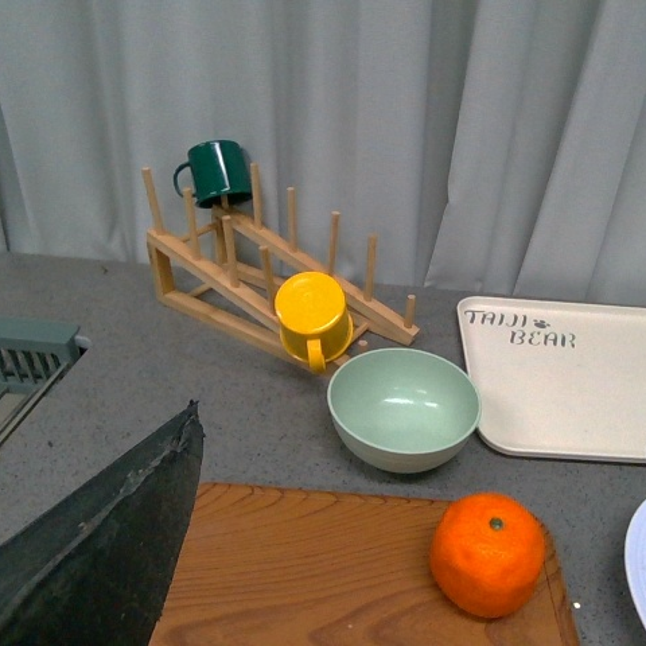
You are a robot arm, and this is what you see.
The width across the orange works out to 7 cm.
